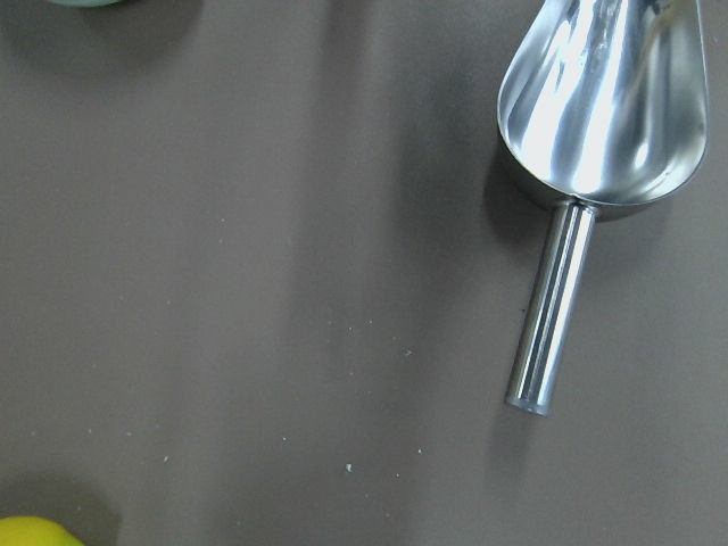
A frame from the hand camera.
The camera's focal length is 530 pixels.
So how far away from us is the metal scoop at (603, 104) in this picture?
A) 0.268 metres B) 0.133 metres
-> A) 0.268 metres
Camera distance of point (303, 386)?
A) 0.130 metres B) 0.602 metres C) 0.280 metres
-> C) 0.280 metres
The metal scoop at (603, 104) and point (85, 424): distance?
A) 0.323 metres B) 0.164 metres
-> A) 0.323 metres
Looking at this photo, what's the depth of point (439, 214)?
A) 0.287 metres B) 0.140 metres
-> A) 0.287 metres
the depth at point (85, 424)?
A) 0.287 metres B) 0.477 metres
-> A) 0.287 metres
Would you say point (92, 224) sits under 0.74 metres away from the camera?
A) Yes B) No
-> A) Yes
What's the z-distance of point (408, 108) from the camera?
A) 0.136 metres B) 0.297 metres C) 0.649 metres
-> B) 0.297 metres
